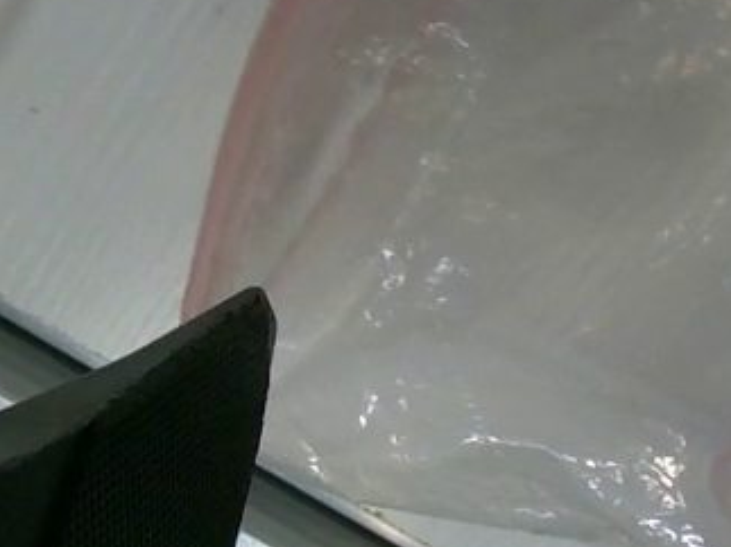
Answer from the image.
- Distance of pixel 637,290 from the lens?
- roughly 232 mm
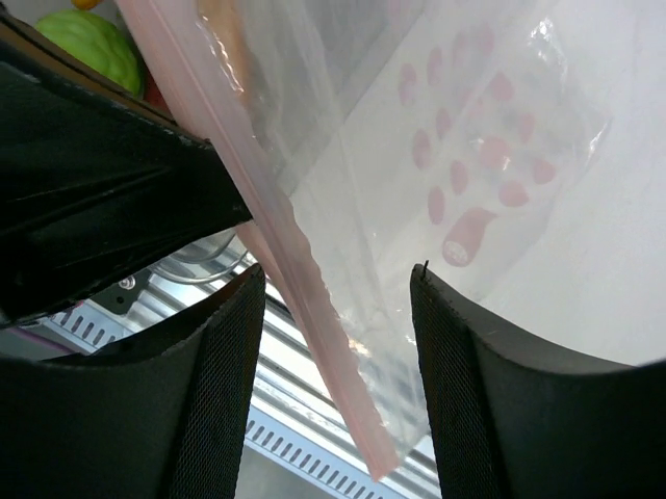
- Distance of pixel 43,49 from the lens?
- roughly 102 mm
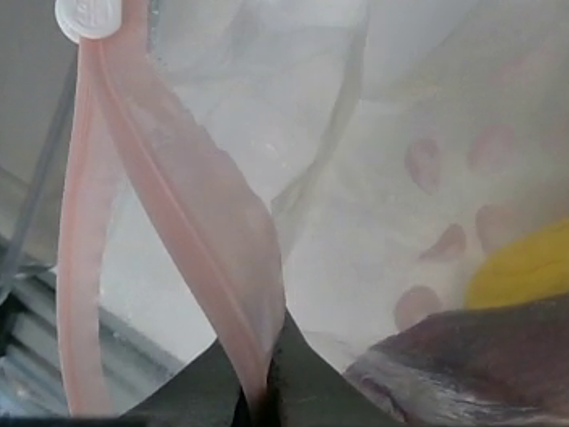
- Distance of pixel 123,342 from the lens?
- roughly 426 mm
